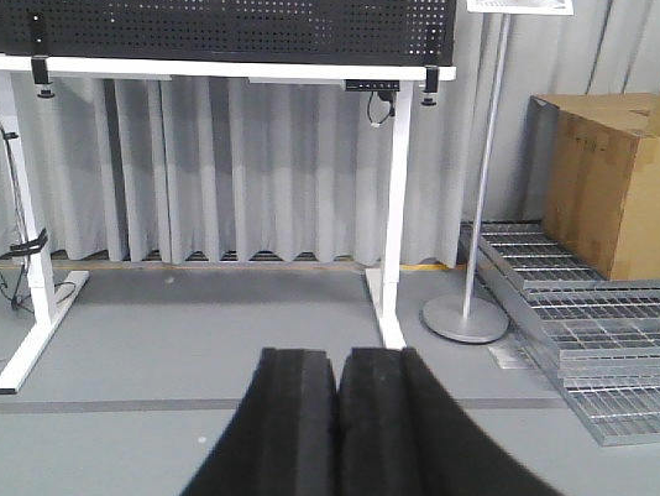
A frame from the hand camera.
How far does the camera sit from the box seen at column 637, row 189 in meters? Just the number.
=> 1.74
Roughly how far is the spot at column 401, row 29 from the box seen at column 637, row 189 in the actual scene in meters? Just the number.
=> 0.86
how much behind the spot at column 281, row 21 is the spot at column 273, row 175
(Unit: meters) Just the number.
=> 0.86
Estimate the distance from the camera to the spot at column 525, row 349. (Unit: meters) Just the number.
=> 1.89
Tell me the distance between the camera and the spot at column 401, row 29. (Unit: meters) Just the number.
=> 1.39
